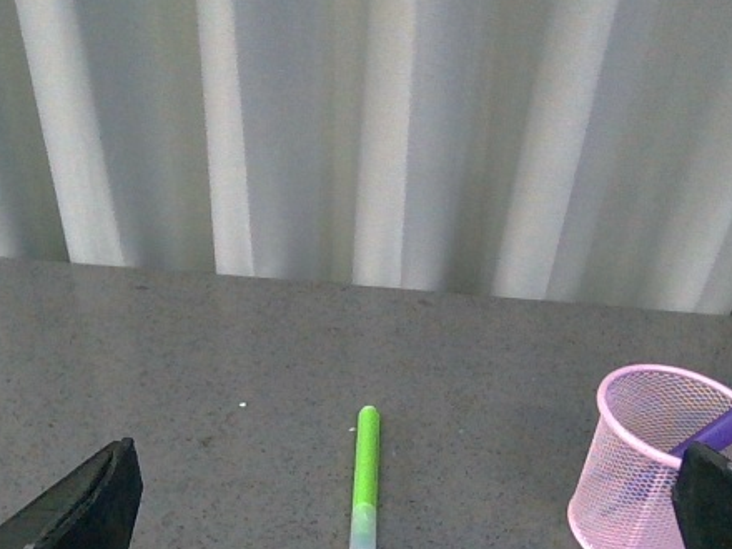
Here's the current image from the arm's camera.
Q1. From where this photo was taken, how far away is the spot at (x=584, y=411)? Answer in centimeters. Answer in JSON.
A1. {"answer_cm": 52.1}

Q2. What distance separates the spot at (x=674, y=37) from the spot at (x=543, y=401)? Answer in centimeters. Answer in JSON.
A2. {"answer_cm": 33.2}

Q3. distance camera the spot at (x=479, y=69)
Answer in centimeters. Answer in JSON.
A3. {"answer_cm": 60.1}

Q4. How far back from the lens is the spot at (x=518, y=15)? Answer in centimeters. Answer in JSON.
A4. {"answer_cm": 58.6}

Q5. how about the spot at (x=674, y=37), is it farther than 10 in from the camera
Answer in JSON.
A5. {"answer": true}

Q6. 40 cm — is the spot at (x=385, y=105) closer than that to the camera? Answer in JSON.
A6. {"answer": false}

